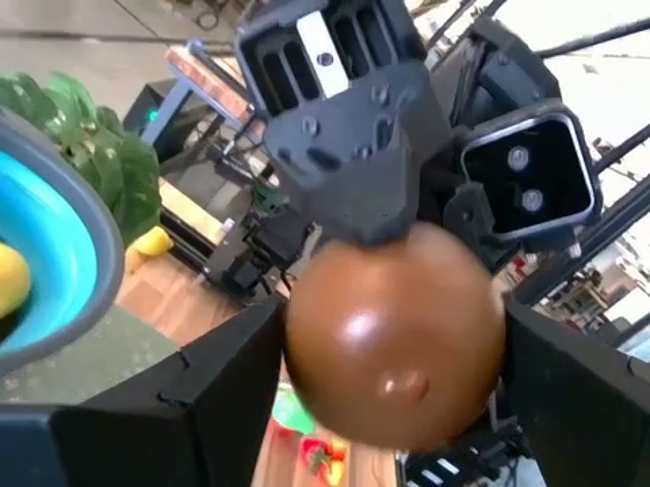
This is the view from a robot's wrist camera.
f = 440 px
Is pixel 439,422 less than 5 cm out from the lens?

no

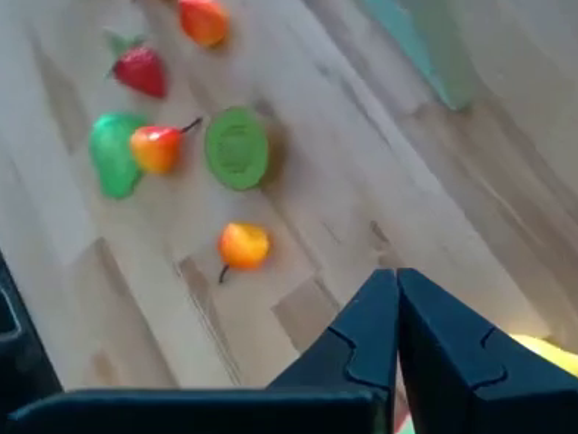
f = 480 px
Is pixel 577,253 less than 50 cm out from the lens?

yes

